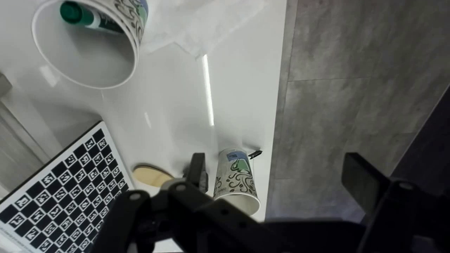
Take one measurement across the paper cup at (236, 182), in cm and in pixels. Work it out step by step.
Real span ≈ 7.1 cm
Edges: (214, 188), (253, 178)
Span in pixels = √((253 − 214)² + (188 − 178)²) = 40 px
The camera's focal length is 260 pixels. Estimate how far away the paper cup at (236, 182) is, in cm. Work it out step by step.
Depth = focal length × real span / span in pixels = 260 × 7.1 / 40 = 46.1 cm
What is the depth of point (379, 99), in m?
1.537
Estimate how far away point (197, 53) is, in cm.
36.9
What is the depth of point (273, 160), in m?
1.926
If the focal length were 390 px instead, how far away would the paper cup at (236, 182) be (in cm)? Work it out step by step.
Depth = focal length × real span / span in pixels = 390 × 7.1 / 40 = 69.2 cm
